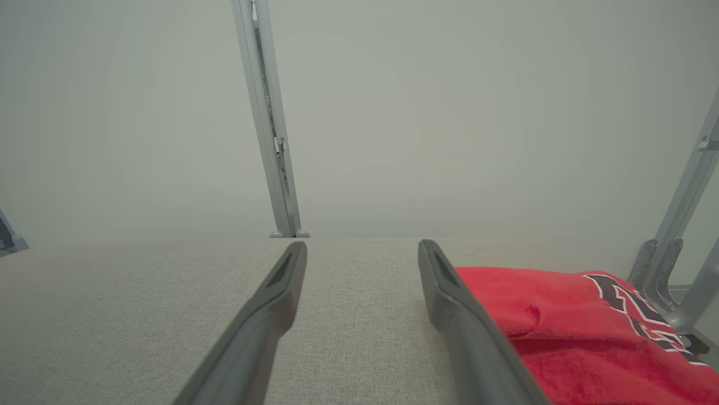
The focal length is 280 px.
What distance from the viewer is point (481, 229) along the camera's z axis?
74.4 cm

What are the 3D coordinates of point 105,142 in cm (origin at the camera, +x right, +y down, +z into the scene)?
(-69.6, -22.9, 74.0)

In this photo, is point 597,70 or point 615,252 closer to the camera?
point 597,70

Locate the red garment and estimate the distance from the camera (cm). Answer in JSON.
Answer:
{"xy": [584, 332], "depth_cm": 18.3}

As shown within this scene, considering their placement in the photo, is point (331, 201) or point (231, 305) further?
point (331, 201)

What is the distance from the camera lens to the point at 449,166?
686mm

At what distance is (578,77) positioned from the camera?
0.569 meters

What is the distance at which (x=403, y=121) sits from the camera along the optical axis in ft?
2.145

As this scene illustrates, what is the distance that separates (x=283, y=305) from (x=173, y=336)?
284mm

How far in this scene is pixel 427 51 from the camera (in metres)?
0.589

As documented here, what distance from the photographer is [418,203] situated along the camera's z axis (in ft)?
2.415

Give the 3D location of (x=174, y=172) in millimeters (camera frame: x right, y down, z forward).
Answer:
(-512, -145, 761)

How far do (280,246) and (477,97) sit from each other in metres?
0.529

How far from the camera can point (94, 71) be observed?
26.11 inches

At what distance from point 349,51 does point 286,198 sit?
39.8cm

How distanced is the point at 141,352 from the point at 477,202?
2.326 feet

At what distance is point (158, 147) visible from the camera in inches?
28.84

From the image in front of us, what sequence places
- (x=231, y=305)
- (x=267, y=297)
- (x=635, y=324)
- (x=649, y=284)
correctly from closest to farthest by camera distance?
1. (x=267, y=297)
2. (x=635, y=324)
3. (x=231, y=305)
4. (x=649, y=284)
